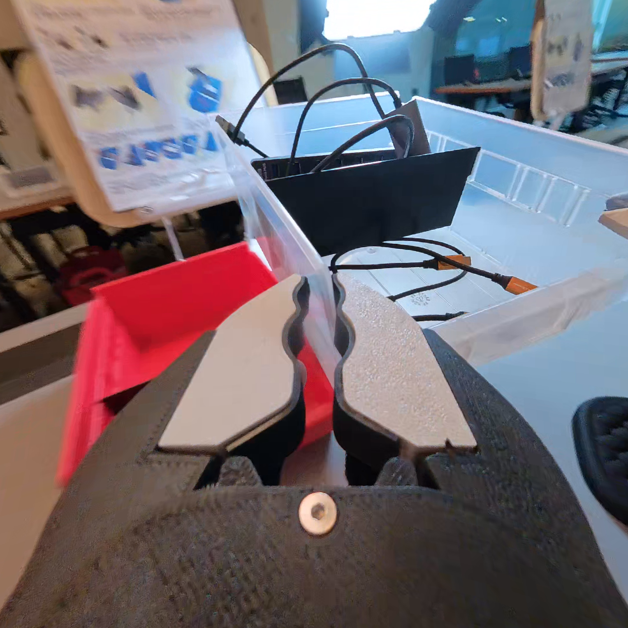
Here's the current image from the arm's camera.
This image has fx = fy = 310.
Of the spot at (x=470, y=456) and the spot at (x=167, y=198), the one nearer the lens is the spot at (x=470, y=456).
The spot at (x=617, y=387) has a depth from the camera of 32.9 centimetres.
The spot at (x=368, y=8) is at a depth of 56.7 centimetres.
